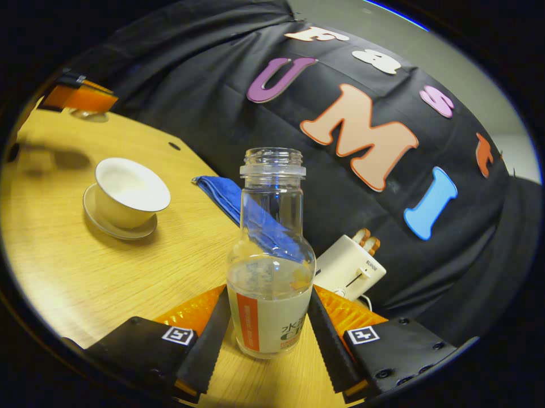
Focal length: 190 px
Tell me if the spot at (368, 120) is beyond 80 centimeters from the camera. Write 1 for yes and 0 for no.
0
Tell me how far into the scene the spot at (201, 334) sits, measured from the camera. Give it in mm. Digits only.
65
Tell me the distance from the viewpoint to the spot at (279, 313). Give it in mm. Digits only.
91
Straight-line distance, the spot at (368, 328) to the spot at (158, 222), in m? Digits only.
0.278
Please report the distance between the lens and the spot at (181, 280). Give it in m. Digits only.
0.172
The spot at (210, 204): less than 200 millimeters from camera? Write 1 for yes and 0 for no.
0
